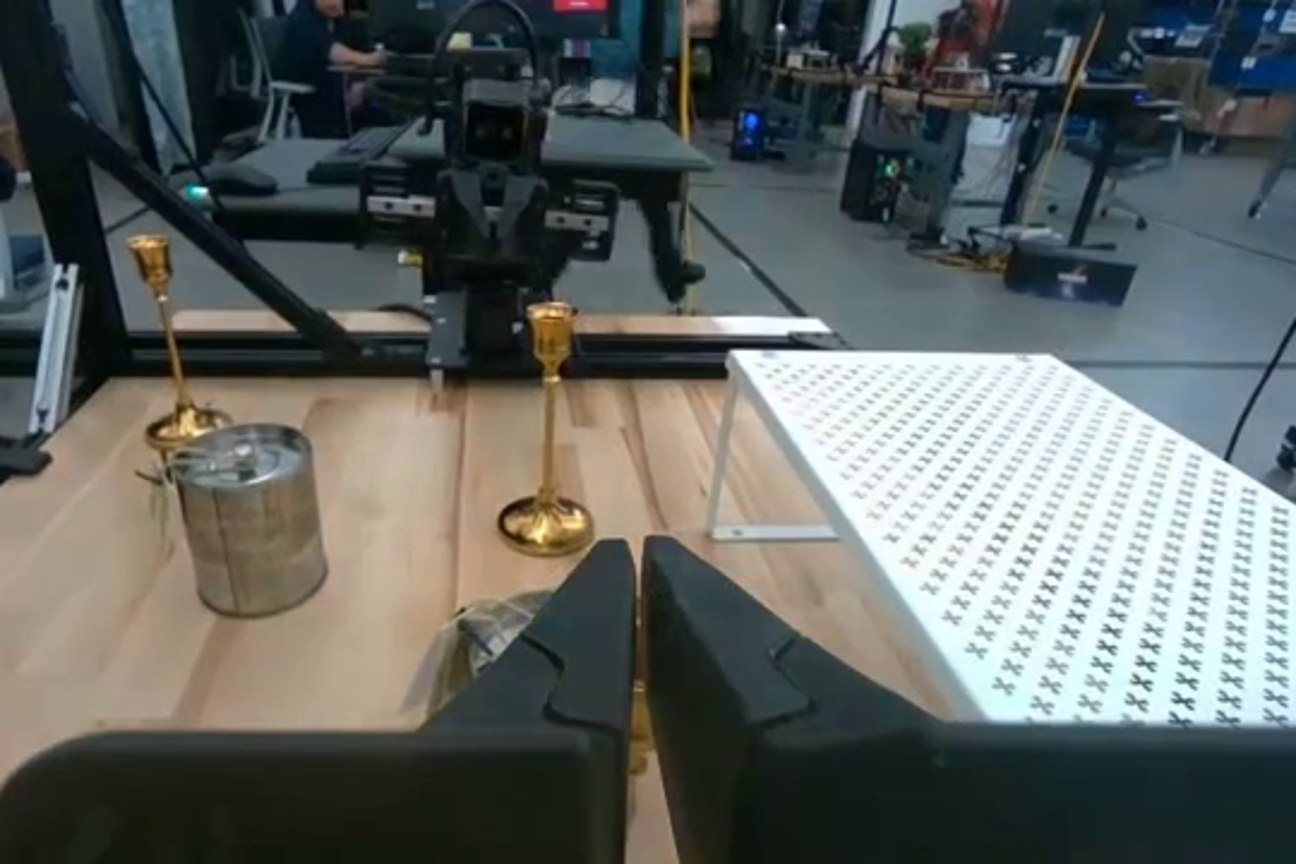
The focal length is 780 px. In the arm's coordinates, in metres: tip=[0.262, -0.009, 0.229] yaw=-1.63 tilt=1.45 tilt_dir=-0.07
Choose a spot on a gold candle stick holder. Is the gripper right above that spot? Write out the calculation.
Gold candle stick holder: pixel (541, 524)
Spot straight below the gripper: below the picture
Error right in the picture ≈ -0.015 m
Error up in the picture ≈ 0.359 m
Picture right, in the arm's axes = (cos(yaw), sin(yaw)) = (cos(-1.63), sin(-1.63)) = (-0.059, -0.998)
Picture up, in the arm's axes = (-sin(yaw), cos(yaw)) = (0.998, -0.059)
Move = error right × picture right + error up × picture up = -0.015 × (-0.059, -0.998) + 0.359 × (0.998, -0.059) = (0.359, -0.006) m
New position = tip + move = (0.262, -0.009) + (0.359, -0.006) = (0.621, -0.015) m
Distance to move = √(0.359² + (-0.006)²) = 0.359 m
Lined up (within 0.02 m)? 0.359 ≥ 0.02, so no
